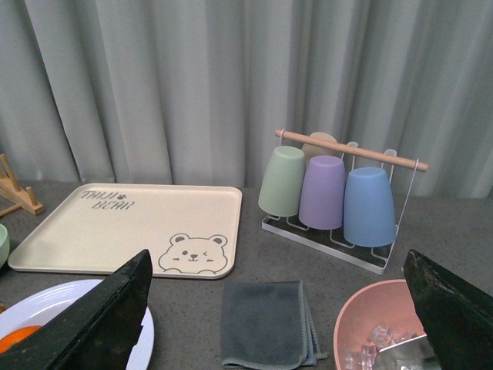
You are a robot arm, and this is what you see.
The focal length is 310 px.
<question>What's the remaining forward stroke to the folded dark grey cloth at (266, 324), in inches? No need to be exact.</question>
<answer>Approx. 7 in.</answer>
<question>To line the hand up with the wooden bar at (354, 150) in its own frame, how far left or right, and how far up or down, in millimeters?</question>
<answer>To center the wooden bar at (354, 150) on the tool axis, the gripper moves 168 mm right and 129 mm down.</answer>
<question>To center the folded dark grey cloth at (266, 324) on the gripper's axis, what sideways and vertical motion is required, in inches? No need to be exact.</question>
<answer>The gripper should go 1 in right and 11 in down.</answer>
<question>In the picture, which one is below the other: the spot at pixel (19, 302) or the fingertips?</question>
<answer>The spot at pixel (19, 302) appears below the fingertips in the picture.</answer>
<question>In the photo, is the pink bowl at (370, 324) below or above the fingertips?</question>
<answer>The pink bowl at (370, 324) appears below the fingertips in the photo.</answer>
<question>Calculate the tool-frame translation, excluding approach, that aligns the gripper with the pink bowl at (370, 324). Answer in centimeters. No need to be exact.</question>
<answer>Aligning the claw with the pink bowl at (370, 324) in the gripper frame takes 14 cm right and 26 cm down.</answer>
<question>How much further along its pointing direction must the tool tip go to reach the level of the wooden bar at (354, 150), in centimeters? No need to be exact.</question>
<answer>About 39 cm, forward only.</answer>
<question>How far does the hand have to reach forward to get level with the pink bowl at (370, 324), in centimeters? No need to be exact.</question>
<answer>That'd be 16 cm.</answer>
